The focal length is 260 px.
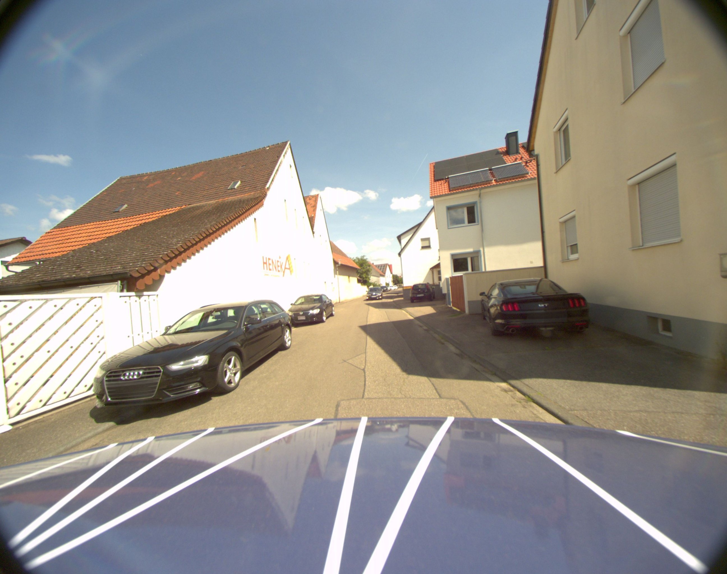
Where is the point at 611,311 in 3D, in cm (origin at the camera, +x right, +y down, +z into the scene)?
(572, 50, 593)

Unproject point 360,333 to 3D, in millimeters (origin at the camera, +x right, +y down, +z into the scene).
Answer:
(-148, 1515, 8817)

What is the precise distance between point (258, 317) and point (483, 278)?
28.3 feet

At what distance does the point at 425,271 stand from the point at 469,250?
1296cm

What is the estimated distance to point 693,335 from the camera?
390 centimetres

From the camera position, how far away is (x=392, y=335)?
8.25 metres

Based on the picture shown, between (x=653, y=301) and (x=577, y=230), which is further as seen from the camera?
(x=577, y=230)

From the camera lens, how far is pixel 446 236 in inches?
599

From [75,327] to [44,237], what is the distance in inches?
639

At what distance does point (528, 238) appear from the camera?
45.6ft

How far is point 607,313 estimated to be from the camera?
6050 mm

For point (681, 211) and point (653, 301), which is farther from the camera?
point (653, 301)

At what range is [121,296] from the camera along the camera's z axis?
16.5ft

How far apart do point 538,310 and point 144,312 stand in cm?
827

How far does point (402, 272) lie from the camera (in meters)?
28.4

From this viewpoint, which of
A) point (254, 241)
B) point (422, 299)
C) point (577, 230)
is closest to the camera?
point (577, 230)

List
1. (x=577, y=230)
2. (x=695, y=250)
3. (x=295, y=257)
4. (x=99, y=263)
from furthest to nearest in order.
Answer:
(x=295, y=257) > (x=577, y=230) > (x=99, y=263) > (x=695, y=250)

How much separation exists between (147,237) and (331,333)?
21.9 ft

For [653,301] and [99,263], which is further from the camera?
[99,263]

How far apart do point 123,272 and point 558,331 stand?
8.97 m

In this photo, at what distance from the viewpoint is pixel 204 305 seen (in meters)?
7.05

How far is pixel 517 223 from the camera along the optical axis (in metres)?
14.1

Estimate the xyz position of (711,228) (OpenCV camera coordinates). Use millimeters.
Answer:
(4740, -847, 3496)
